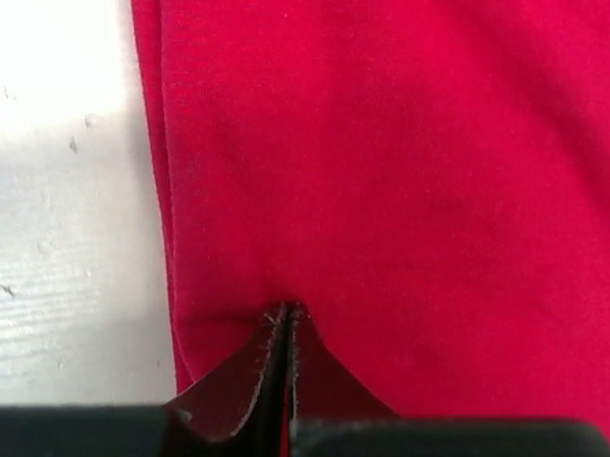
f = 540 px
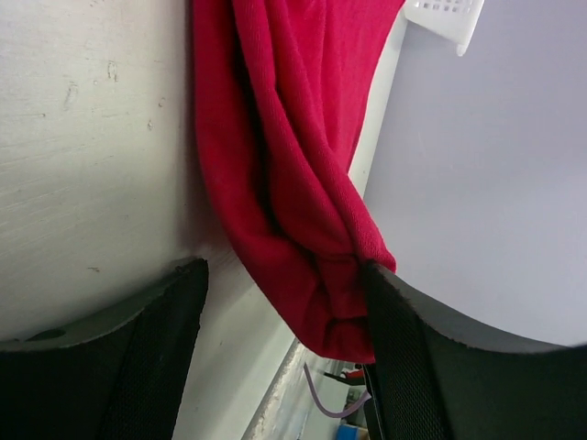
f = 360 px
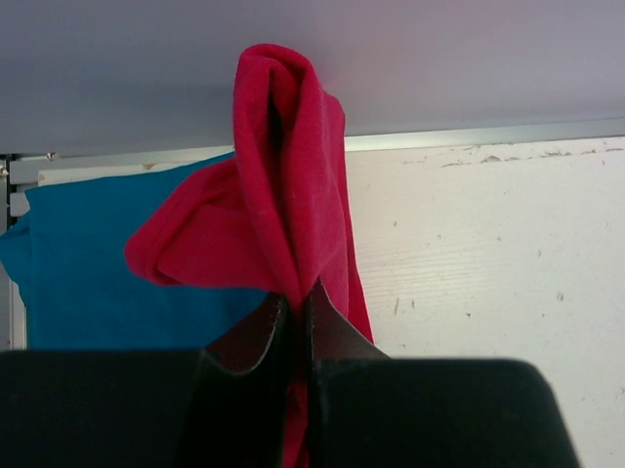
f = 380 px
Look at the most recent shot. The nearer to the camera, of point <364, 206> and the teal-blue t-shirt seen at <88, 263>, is the teal-blue t-shirt seen at <88, 263>.
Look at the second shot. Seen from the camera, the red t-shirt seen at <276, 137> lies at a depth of 11 cm.
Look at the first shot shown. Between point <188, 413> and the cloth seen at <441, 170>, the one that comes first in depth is point <188, 413>.
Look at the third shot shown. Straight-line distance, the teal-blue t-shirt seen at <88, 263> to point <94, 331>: 5 cm.
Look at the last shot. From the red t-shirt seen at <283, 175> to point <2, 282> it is 33 cm.
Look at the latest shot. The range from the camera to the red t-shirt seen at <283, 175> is 13 cm.
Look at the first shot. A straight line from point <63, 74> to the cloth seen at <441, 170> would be 10 cm long.
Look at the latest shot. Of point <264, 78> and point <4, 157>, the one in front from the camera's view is point <264, 78>.
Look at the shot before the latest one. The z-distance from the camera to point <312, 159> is 12 cm.
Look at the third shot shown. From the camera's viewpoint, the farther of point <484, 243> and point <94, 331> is point <484, 243>.
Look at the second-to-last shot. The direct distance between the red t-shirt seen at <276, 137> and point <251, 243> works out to 4 cm.
